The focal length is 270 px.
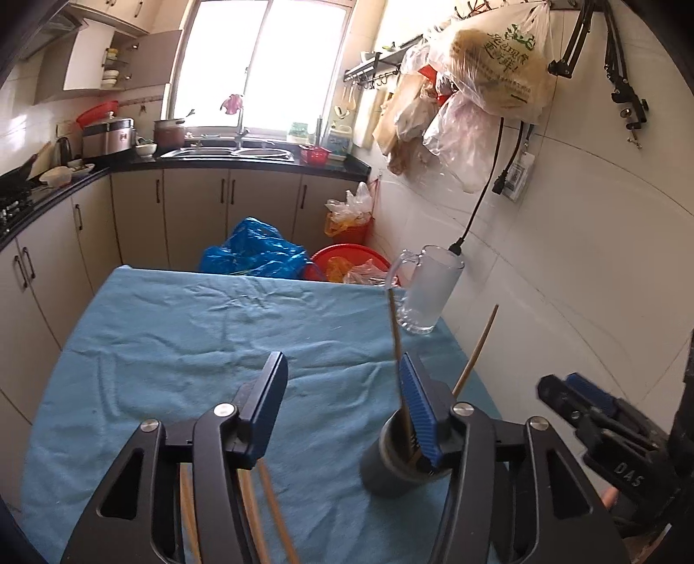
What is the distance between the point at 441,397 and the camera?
0.285 ft

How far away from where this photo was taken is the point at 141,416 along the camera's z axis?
0.729 ft

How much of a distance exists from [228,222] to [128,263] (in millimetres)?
728

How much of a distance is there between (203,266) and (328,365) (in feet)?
1.728

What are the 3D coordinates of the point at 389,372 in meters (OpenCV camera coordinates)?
(0.068, 0.127, 0.387)

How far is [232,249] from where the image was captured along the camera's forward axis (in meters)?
0.817

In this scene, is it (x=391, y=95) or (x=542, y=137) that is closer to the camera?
(x=542, y=137)

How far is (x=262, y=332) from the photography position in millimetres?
395

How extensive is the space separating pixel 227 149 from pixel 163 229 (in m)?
0.598

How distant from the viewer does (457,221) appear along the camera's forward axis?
0.672 meters

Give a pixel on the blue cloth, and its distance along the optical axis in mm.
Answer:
[173,326], 350 mm

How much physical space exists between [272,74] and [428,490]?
2.057 m

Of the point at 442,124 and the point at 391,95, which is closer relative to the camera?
the point at 442,124

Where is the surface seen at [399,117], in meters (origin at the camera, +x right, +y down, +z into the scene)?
(0.183, -0.570, 0.741)

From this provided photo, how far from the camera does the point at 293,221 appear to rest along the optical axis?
53.18 inches

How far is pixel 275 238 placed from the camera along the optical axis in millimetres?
807

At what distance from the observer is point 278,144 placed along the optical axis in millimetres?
1499

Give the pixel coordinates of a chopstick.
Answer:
(396, 329)

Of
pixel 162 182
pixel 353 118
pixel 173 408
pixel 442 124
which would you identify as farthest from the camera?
pixel 353 118
